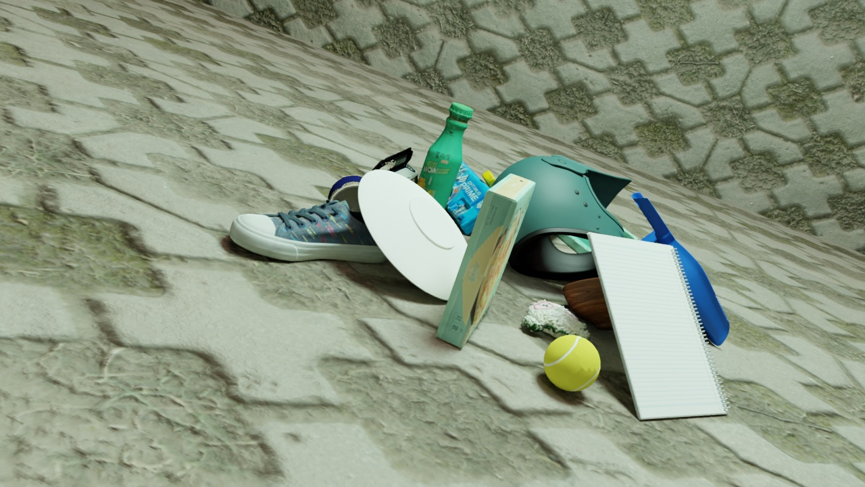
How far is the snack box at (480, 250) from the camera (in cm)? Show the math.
Edge pixels: (517, 175), (453, 345)
Actual size ≈ 22.7 cm
Size in pixels = √((517 - 453)² + (345 - 175)²) = 182 px
Focal length ≈ 620 px
Distance = focal length · actual size / size in pixels = 620 · 22.7 / 182 = 77.3 cm
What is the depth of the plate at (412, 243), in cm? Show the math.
Edge pixels: (361, 178), (457, 275)
Actual size ≈ 19.5 cm
Size in pixels = √((457 - 361)² + (275 - 178)²) = 136 px
Distance = focal length · actual size / size in pixels = 620 · 19.5 / 136 = 88.9 cm
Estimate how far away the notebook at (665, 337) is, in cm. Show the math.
Edge pixels: (633, 239), (684, 417)
Actual size ≈ 24.5 cm
Size in pixels = √((684 - 633)² + (417 - 239)²) = 185 px
Distance = focal length · actual size / size in pixels = 620 · 24.5 / 185 = 82.1 cm
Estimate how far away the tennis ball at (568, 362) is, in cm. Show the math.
Edge pixels: (543, 363), (600, 362)
Actual size ≈ 6.7 cm
Size in pixels = √((600 - 543)² + (363 - 362)²) = 57 px
Distance = focal length · actual size / size in pixels = 620 · 6.7 / 57 = 72.9 cm
